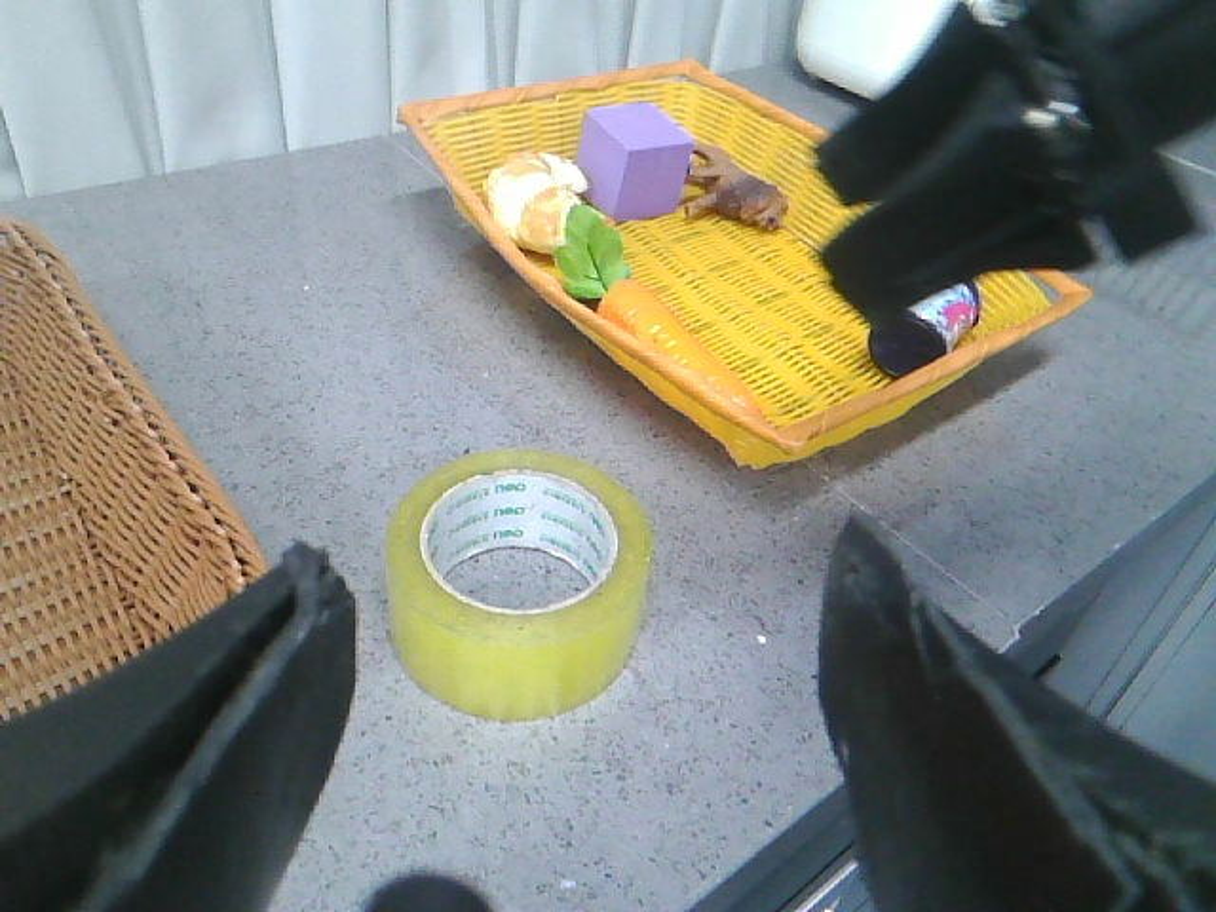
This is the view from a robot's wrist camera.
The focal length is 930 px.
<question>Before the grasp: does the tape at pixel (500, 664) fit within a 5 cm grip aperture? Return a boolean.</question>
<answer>False</answer>
